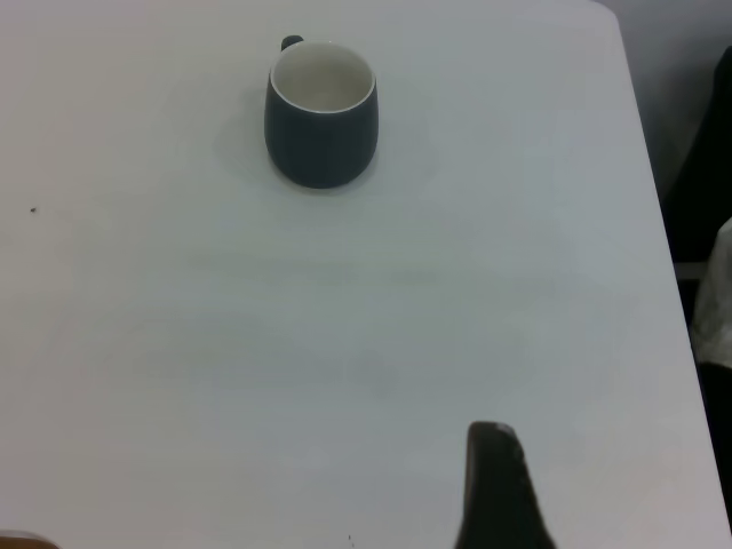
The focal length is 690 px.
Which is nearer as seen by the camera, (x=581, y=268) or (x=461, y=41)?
(x=581, y=268)

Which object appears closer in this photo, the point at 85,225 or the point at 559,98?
the point at 85,225

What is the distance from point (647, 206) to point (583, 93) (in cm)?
13.5

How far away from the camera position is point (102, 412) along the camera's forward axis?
0.475m

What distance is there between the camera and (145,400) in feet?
1.579

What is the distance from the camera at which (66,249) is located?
53.7 cm

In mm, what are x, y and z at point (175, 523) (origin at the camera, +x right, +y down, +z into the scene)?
(-116, 154, 443)

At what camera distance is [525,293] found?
1.795ft

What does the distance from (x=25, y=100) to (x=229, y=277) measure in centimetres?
25.5

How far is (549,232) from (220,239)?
26.9 centimetres

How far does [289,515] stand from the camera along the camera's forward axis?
450mm

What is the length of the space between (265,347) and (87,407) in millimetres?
126

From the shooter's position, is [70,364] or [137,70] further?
[137,70]

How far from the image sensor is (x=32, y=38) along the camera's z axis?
646 mm

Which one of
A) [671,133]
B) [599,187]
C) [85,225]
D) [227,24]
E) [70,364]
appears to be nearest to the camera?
[70,364]

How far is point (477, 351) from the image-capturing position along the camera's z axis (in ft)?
1.700

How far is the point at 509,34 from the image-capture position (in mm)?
696

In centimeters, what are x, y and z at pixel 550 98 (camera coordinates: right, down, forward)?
(17.9, -17.0, 65.5)

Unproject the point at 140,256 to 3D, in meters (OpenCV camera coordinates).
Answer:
(-0.169, -0.018, 0.538)

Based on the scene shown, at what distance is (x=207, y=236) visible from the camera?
0.552 metres

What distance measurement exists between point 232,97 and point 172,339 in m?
0.241

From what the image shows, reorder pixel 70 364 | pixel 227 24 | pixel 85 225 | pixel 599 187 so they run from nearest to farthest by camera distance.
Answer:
pixel 70 364 < pixel 85 225 < pixel 599 187 < pixel 227 24

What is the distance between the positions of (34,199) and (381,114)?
0.299 meters
